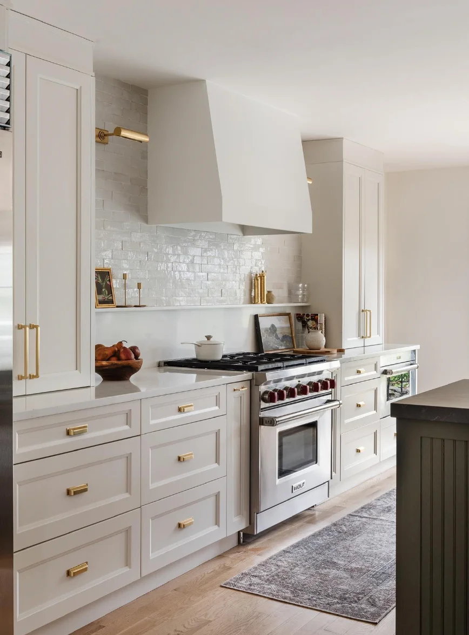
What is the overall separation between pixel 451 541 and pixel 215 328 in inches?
109

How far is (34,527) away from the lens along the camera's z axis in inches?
103

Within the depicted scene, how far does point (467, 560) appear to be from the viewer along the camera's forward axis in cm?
221

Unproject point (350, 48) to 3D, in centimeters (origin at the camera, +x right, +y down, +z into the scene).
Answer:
(59, -136, 353)

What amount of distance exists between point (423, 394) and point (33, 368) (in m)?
1.60

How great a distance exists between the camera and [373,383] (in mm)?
5402

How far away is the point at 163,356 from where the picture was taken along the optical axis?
4.34 m

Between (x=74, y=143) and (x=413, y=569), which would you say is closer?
(x=413, y=569)

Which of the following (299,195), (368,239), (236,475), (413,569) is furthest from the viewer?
(368,239)

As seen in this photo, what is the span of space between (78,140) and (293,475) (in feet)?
7.61

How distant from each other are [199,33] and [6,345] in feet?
5.87

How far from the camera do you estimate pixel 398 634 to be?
2307mm

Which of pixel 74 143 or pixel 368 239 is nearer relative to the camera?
pixel 74 143

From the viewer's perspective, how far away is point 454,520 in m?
2.23

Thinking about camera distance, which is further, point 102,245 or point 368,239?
point 368,239

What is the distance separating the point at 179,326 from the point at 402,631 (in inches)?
101

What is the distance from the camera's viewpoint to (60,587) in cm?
275

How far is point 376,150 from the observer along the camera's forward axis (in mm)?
6023

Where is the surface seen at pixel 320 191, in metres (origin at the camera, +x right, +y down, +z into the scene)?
(0.69, -1.02, 5.64)

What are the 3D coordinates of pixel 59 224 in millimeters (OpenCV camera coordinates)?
(-778, -411, 3098)

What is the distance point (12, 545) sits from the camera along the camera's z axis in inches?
98.4

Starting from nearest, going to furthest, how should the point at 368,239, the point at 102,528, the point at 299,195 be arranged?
the point at 102,528
the point at 299,195
the point at 368,239

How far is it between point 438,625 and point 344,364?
276 centimetres
